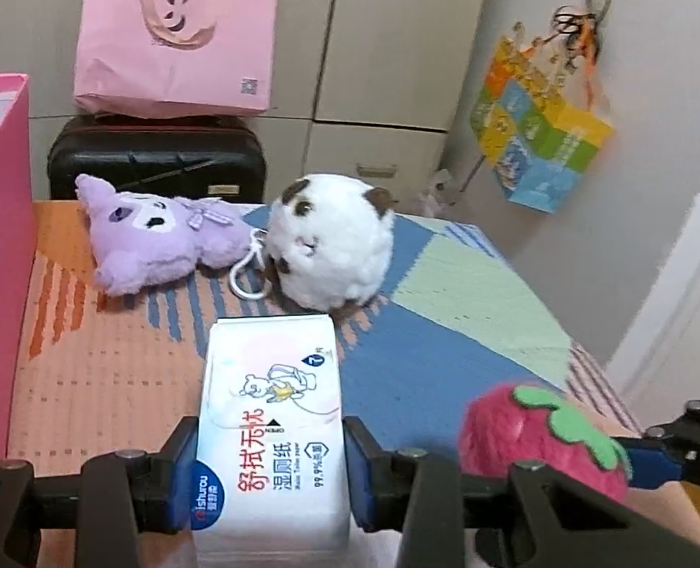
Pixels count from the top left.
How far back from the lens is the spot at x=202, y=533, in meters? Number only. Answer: 0.117
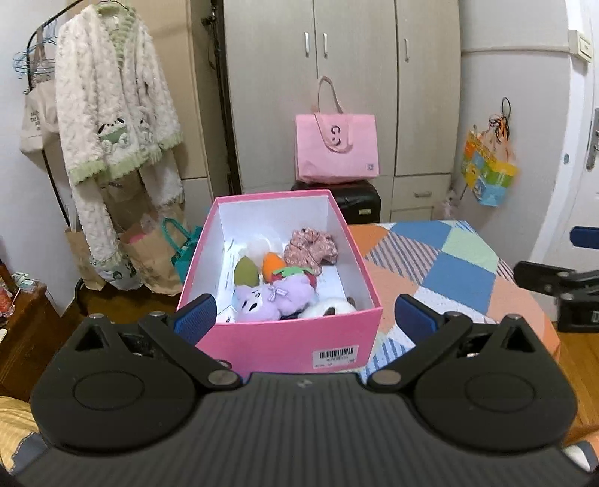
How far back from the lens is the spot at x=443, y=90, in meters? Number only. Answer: 1.028
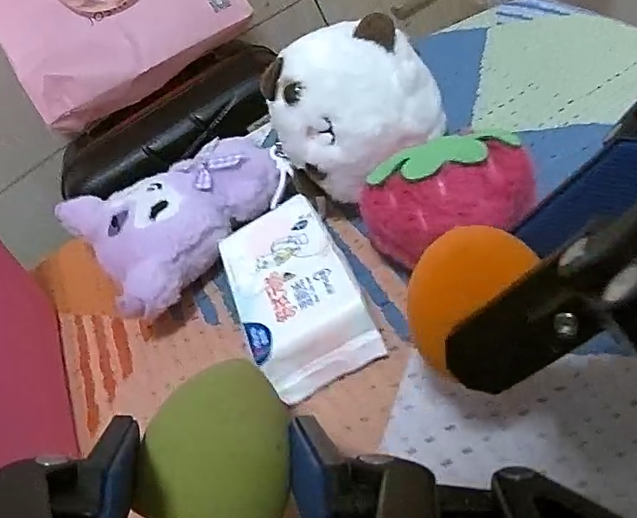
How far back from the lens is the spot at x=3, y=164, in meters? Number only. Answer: 0.892
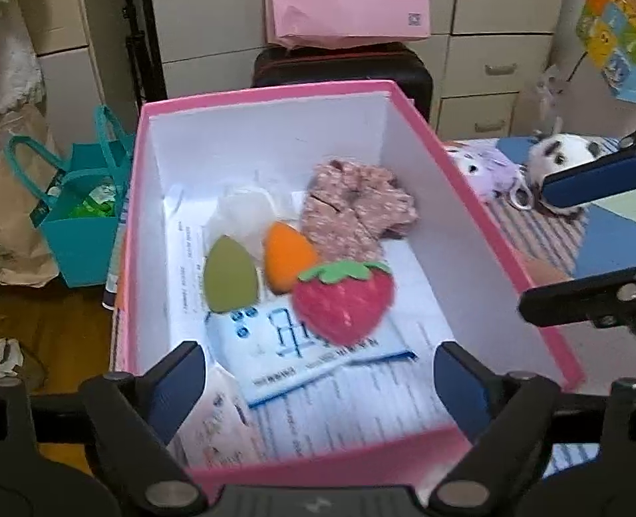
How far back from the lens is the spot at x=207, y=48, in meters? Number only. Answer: 0.973
